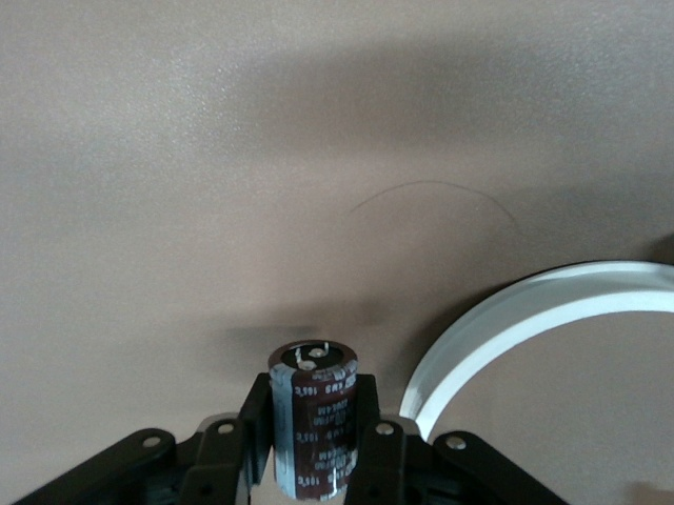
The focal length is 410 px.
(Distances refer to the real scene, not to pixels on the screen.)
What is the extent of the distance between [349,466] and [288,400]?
3.4 centimetres

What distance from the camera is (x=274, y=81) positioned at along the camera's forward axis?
0.137 meters

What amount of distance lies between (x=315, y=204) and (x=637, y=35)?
11.9 centimetres

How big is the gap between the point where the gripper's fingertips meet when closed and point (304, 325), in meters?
0.034

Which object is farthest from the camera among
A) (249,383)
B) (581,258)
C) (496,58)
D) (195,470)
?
(249,383)

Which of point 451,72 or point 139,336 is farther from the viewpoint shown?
point 139,336

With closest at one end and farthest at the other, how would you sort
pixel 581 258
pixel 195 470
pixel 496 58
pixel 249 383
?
pixel 195 470, pixel 496 58, pixel 581 258, pixel 249 383

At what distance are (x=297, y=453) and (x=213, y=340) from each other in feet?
0.208

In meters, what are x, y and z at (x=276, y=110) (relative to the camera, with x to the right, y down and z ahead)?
(-0.022, -0.051, 0.141)

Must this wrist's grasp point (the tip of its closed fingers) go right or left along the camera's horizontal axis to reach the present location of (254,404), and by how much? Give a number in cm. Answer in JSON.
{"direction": "left", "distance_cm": 1.8}

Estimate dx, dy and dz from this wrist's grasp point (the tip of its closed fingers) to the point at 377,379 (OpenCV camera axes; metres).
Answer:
(0.027, -0.009, 0.014)

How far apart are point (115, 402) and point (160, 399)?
0.070 ft

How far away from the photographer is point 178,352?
0.175 m

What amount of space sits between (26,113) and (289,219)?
0.323 ft

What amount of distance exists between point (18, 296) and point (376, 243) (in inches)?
5.85

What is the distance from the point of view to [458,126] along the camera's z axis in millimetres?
142

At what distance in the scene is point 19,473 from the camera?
0.657 ft

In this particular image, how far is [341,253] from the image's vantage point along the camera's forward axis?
0.158m

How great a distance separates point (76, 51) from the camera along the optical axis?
0.135 m

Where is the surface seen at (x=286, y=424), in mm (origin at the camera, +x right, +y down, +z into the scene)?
(-17, 55, 132)

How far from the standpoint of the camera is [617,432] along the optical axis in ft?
0.608

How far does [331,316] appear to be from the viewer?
168 millimetres

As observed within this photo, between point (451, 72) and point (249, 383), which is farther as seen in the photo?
point (249, 383)

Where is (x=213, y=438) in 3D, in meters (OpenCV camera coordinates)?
(-0.035, 0.050, 0.113)

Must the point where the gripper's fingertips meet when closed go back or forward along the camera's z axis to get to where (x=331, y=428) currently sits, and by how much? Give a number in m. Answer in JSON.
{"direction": "back", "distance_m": 0.033}

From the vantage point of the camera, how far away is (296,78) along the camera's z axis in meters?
0.137

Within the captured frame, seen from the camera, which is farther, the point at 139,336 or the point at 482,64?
the point at 139,336
